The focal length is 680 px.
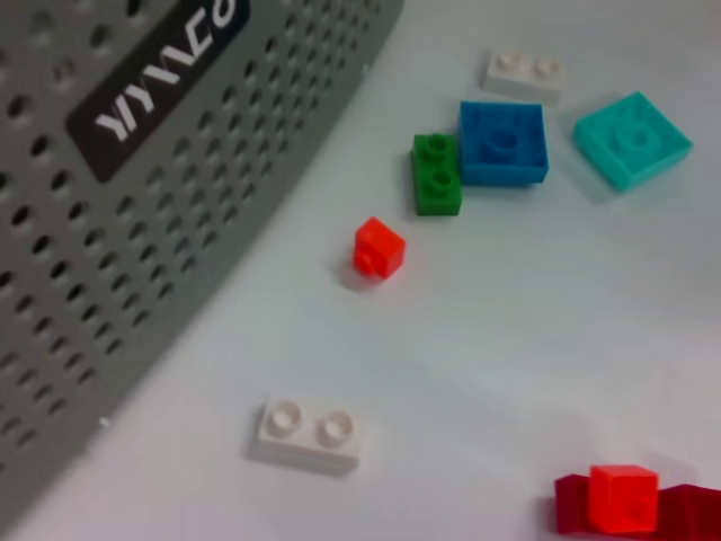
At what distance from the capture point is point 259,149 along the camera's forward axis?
20.7cm

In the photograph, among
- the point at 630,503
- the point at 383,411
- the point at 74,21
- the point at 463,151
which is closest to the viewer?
the point at 74,21

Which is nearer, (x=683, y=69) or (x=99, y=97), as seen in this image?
(x=99, y=97)

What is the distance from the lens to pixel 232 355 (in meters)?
0.228

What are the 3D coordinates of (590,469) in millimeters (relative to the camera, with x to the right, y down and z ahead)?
(68, 55, 197)

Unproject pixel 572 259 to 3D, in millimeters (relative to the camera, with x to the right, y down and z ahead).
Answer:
(79, -6, 248)

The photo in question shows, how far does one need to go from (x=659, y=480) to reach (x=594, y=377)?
0.119 ft

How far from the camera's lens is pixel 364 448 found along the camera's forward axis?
21.4cm

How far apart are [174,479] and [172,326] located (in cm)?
4.6

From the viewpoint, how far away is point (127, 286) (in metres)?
0.174

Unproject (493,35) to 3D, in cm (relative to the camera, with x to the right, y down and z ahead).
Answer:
(6.2, -10.5, 30.2)

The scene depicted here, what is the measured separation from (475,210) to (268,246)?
3.09 inches

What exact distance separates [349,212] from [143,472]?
0.374ft

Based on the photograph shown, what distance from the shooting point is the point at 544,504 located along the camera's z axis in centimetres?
20.7

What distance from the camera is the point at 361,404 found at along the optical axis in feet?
0.724

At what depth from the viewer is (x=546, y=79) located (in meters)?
0.278

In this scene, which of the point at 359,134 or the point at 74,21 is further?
the point at 359,134

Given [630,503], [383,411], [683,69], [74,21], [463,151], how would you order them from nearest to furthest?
[74,21], [630,503], [383,411], [463,151], [683,69]

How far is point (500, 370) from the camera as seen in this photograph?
22.8cm

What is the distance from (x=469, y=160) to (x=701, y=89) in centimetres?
11.1

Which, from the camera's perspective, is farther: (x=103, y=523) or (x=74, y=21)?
(x=103, y=523)

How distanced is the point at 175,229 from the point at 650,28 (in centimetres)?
23.8

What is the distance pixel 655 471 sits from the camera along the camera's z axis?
0.213 m
